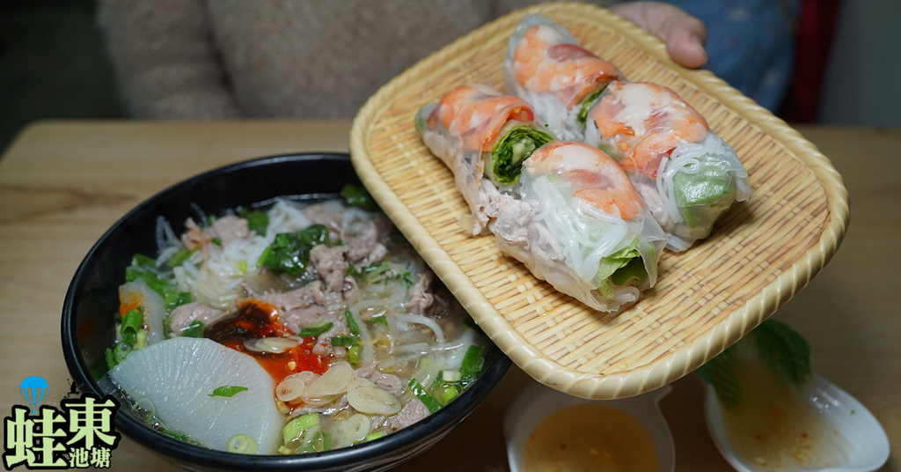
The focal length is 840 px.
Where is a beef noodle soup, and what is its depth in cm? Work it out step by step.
Location: (288, 331)
Endpoints: (117, 331), (479, 331)
Span in the image = 479 - 117 = 362 px
True span ≈ 17.1 cm
Depth = focal length · true span / span in the image = 840 · 17.1 / 362 = 39.7 cm
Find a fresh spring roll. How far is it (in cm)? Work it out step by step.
Location: (582, 225)
Endpoints: (524, 162), (640, 292)
Span in the image = √((640 - 524)² + (292 - 162)²) = 174 px
True span ≈ 7.3 cm
Depth = focal length · true span / span in the image = 840 · 7.3 / 174 = 35.2 cm
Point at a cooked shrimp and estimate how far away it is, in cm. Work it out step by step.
Location: (589, 176)
Endpoints: (538, 149), (643, 208)
Span in the image = √((643 - 538)² + (208 - 149)²) = 120 px
True span ≈ 5.2 cm
Depth = focal length · true span / span in the image = 840 · 5.2 / 120 = 36.4 cm
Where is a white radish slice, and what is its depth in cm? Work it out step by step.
Location: (193, 387)
Endpoints: (124, 359), (283, 424)
Span in the image = √((283 - 124)² + (424 - 359)²) = 172 px
True span ≈ 7.4 cm
Depth = focal length · true span / span in the image = 840 · 7.4 / 172 = 36.1 cm
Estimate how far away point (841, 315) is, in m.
0.46
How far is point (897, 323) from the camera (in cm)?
45.3
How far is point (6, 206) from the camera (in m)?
0.55
